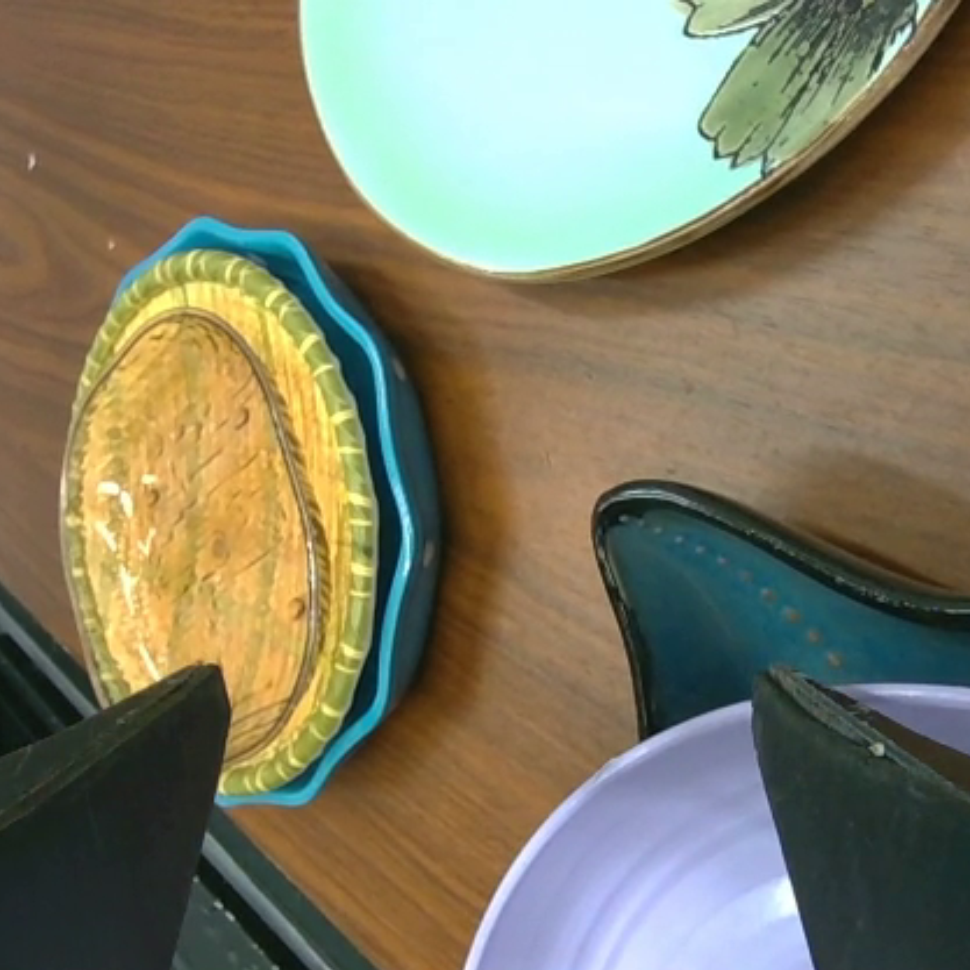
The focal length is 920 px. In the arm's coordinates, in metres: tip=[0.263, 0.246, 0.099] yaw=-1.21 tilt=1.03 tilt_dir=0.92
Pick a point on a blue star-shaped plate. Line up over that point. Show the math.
Blue star-shaped plate: at (754, 594)
Going straight down, the gripper lands at: (642, 651)
Gap right in the image ≈ 0.023 m
Gap up in the image ≈ 0.013 m
Image right, in the arm's axes = (cos(yaw), sin(yaw)) = (cos(-1.21), sin(-1.21)) = (0.353, -0.936)
Image up, in the arm's axes = (-sin(yaw), cos(yaw)) = (0.936, 0.353)
Move = gap right × image right + gap up × image up = 0.023 × (0.353, -0.936) + 0.013 × (0.936, 0.353) = (0.020, -0.017) m
Goal = tip + move = (0.263, 0.246) + (0.020, -0.017) = (0.283, 0.229) m
Distance to move = √(0.020² + (-0.017)²) = 0.026 m
Lined up already (within 0.02 m)? 0.026 ≥ 0.02, so no
